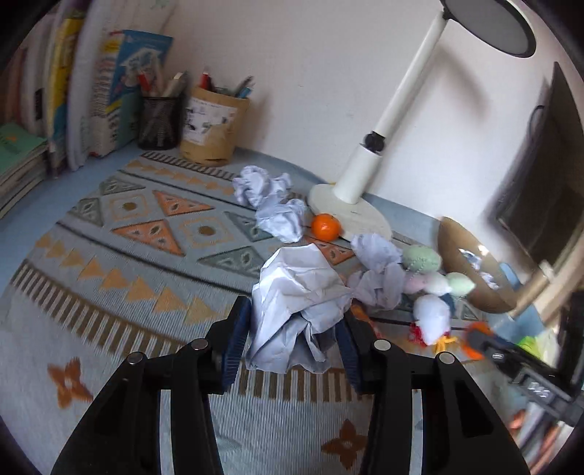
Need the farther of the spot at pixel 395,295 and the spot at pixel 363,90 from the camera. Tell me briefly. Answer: My answer is the spot at pixel 363,90.
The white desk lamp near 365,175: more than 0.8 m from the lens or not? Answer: no
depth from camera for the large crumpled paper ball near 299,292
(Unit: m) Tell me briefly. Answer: About 0.104 m from the camera.
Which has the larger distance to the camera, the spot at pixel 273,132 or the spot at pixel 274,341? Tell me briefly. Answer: Farther: the spot at pixel 273,132
